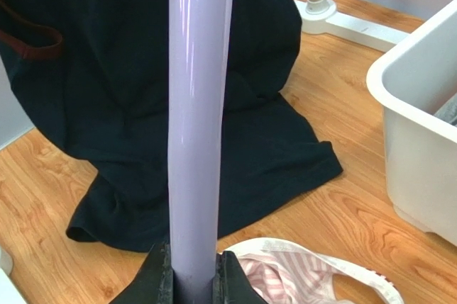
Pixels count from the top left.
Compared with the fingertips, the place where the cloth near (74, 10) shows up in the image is higher.
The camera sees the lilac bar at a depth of 4.3in.
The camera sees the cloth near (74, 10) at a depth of 19.2in.
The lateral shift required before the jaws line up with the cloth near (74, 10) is 5.3in to the left.
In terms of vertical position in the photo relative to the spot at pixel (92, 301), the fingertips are further up.
